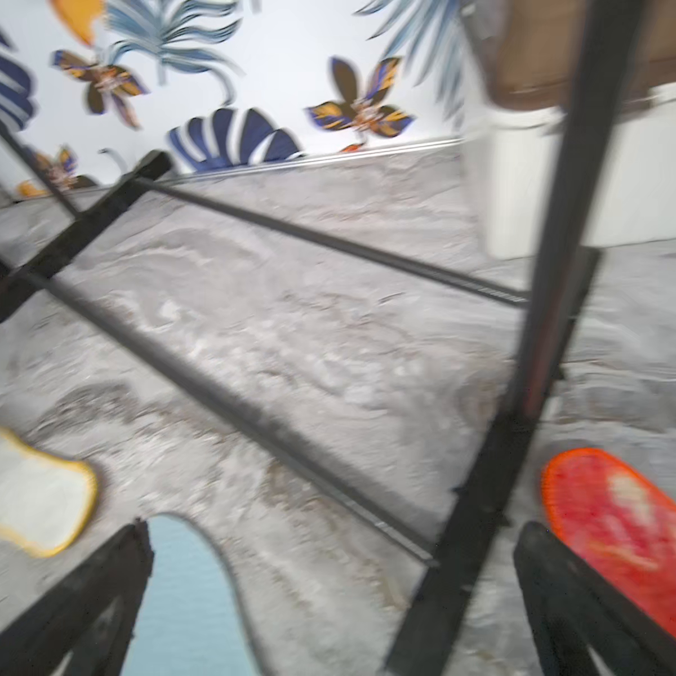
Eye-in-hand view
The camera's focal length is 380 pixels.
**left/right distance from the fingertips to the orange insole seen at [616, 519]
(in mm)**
157 mm to the right

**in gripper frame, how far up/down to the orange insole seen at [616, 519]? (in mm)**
95 mm down

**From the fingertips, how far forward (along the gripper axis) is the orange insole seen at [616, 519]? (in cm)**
approximately 8.4 cm

